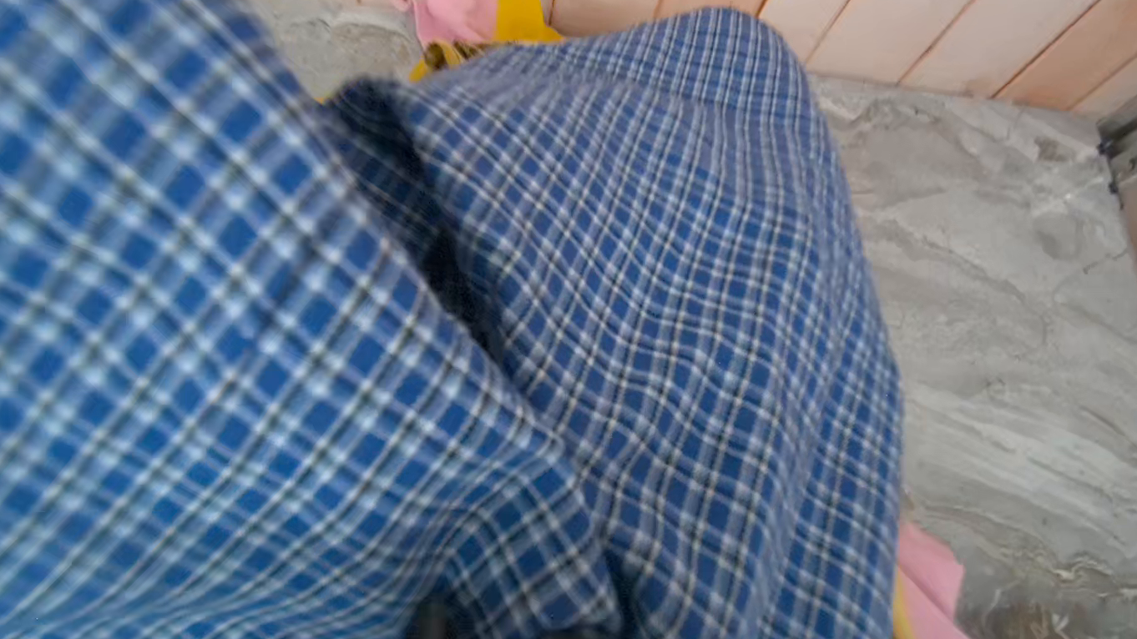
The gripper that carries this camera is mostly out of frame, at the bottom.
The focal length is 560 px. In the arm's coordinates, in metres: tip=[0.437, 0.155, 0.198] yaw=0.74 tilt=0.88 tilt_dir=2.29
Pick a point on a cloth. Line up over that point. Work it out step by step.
Cloth: pixel (27, 103)
Spot straight below the gripper: (475, 591)
Offset right in the image ≈ -0.038 m
Offset up in the image ≈ 0.041 m
Image right, in the arm's axes = (cos(yaw), sin(yaw)) = (cos(0.74), sin(0.74)) = (0.738, 0.674)
Image up, in the arm's axes = (-sin(yaw), cos(yaw)) = (-0.674, 0.738)
Move = offset right * image right + offset up * image up = -0.038 * (0.738, 0.674) + 0.041 * (-0.674, 0.738) = (-0.056, 0.005) m
New position = tip + move = (0.437, 0.155) + (-0.056, 0.005) = (0.381, 0.160) m
Length of the move = sqrt((-0.056)^2 + 0.005^2) = 0.056 m
Lined up already (within 0.02 m)? 0.056 >= 0.02, so no
